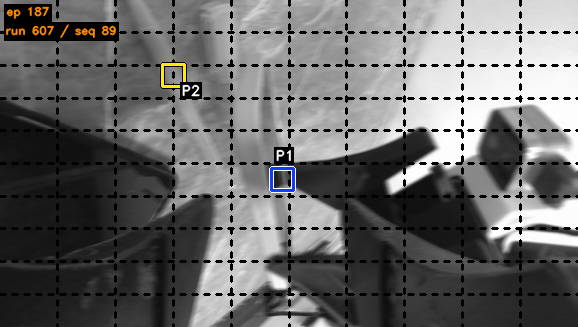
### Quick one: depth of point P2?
Point P2 appears at a camera distance of 17.2 cm.

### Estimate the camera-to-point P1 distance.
The range from the camera to point P1 is 19.2 cm.

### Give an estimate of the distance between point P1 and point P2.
The Euclidean distance from point P1 to point P2 measures 9.1 cm.

